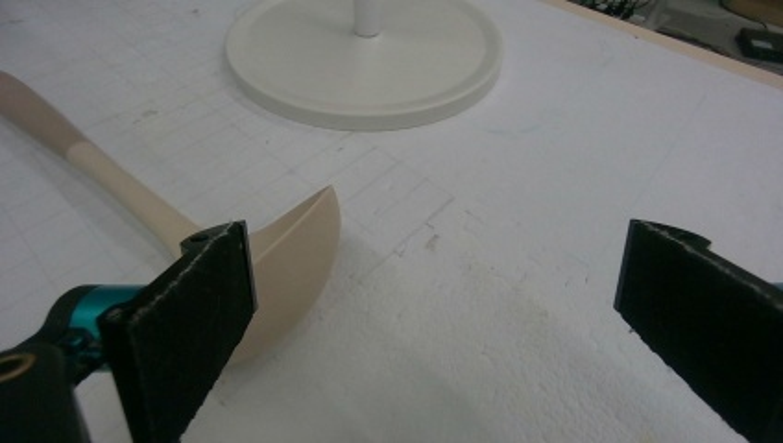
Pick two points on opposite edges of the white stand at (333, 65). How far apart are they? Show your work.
Physical size ≈ 18.3 cm
Edge pixels: (231, 65), (499, 65)
Apparent size = 499 - 231 = 268 px
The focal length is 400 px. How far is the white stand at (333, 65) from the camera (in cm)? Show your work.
Distance from the camera = focal length * physical size / apparent size = 400 * 18.3 / 268 = 27.3 cm
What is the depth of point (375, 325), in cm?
16.7
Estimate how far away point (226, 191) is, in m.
0.213
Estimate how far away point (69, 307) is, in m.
0.071
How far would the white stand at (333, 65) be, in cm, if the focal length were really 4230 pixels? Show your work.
Distance from the camera = focal length * physical size / apparent size = 4230 * 18.3 / 268 = 288.8 cm
